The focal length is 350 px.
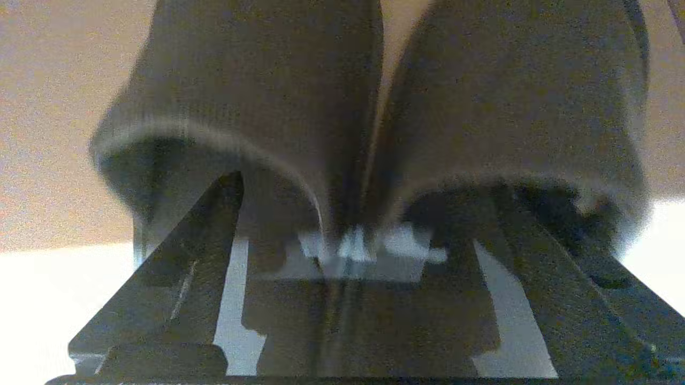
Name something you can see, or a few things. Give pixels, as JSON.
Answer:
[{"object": "slippers", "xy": [256, 102]}]

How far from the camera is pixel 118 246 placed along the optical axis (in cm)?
14.9

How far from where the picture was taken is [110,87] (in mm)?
156

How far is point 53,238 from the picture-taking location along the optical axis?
0.15m

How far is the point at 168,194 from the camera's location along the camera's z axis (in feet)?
0.43

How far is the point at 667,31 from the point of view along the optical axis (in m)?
0.14

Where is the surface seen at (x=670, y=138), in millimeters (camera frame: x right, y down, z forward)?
(134, -23, 140)

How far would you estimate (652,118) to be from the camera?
14.3cm

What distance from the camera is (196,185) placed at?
131 mm

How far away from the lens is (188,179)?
13.1cm

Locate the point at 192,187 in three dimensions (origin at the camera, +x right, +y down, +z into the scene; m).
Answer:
(-0.059, -0.002, 0.132)
